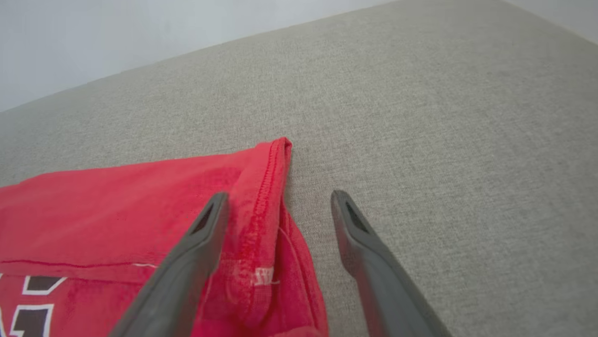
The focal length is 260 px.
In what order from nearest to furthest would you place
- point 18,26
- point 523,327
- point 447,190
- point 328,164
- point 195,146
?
point 523,327, point 447,190, point 328,164, point 195,146, point 18,26

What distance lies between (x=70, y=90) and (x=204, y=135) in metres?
0.281

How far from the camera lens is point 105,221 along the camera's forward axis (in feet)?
0.490

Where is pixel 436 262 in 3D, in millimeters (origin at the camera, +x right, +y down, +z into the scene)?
(64, 44, 118)

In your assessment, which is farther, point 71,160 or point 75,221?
point 71,160

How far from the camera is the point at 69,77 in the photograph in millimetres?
532

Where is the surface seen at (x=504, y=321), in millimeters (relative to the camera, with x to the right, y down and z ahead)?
(85, 63, 100)

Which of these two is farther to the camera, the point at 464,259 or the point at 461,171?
the point at 461,171

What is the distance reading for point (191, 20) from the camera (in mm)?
494

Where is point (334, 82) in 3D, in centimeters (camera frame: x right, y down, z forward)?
(3.0, -7.1, 22.0)

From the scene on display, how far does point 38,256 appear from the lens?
14.1 cm

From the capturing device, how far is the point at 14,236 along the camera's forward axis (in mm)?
153

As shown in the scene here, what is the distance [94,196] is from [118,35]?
47.3 cm

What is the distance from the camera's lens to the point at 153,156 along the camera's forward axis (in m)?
0.191

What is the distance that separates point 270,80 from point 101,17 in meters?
0.457

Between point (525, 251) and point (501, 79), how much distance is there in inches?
5.42

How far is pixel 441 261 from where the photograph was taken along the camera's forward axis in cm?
11.7

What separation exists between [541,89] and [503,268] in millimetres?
143

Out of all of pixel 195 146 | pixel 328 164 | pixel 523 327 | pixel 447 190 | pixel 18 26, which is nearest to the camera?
pixel 523 327

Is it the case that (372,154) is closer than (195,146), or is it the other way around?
(372,154)

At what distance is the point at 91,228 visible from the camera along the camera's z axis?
148 mm

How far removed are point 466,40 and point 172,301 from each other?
0.298m

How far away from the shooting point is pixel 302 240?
131mm
